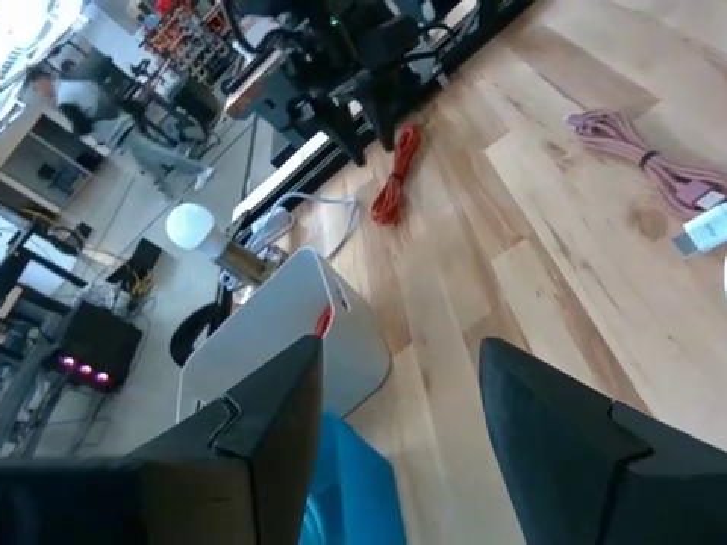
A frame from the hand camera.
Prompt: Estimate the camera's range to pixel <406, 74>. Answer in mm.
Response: 665 mm

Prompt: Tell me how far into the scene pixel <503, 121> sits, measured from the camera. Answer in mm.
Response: 517 mm

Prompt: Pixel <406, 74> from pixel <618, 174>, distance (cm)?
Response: 37.7 cm

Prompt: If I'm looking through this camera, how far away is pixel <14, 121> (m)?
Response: 4.702 m

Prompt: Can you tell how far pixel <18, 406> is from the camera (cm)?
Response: 311.1 cm

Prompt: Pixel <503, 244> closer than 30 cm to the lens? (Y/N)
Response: N

